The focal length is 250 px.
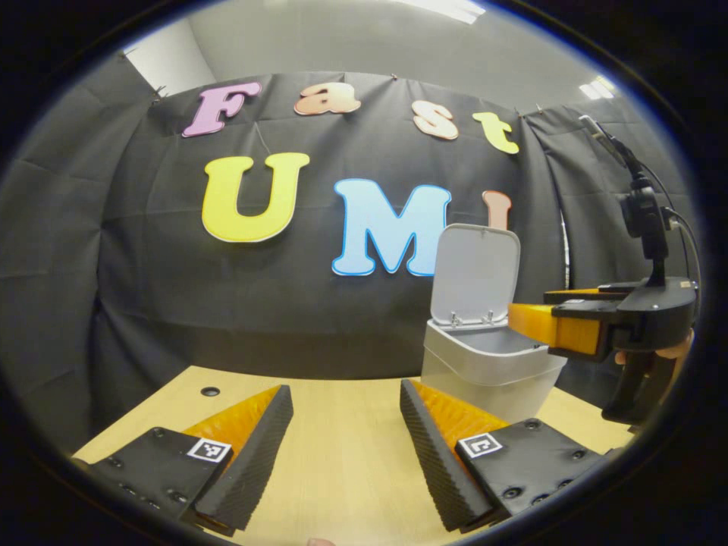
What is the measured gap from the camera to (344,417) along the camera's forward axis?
0.539 meters

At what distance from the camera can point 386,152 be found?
0.750 meters

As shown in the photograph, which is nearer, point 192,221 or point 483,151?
point 192,221

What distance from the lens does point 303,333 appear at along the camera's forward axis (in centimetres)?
71.5

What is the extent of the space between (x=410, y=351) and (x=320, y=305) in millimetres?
371

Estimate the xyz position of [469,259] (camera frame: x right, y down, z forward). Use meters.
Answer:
(0.214, -0.031, 0.460)

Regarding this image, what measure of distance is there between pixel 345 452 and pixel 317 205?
0.760 metres

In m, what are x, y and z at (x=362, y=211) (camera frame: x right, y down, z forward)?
(-0.004, -0.216, 0.734)

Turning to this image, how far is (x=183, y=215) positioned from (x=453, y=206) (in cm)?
92.4

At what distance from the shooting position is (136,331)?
1.834 ft

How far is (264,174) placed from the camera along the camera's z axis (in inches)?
25.75

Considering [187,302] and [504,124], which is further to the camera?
[504,124]

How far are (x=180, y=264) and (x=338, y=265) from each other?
0.509 meters

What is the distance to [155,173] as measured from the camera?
21.45 inches

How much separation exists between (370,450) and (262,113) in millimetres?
1189

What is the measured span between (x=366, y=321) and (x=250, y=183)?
2.038 ft

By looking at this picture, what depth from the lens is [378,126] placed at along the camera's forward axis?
2.426ft

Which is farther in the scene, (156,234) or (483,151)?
(483,151)

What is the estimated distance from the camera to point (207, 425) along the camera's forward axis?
6.8 centimetres

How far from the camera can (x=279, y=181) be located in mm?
662

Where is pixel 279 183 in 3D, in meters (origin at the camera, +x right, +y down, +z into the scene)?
(-0.252, -0.311, 0.662)
